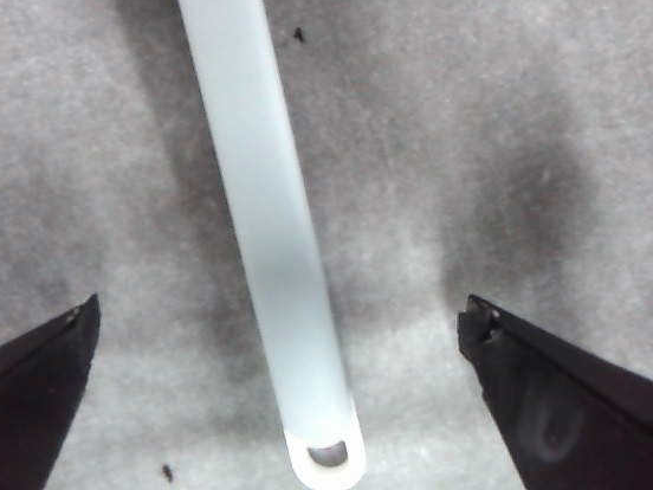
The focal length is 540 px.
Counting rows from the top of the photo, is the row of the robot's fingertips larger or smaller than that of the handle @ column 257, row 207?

The row number is larger for the robot's fingertips.

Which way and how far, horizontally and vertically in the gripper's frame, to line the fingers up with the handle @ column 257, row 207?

You'd move 6 millimeters left and 26 millimeters up.

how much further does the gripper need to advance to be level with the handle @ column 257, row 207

I'd say 7 millimeters.

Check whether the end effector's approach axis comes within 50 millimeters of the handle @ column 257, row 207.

yes

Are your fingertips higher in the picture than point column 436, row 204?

No.

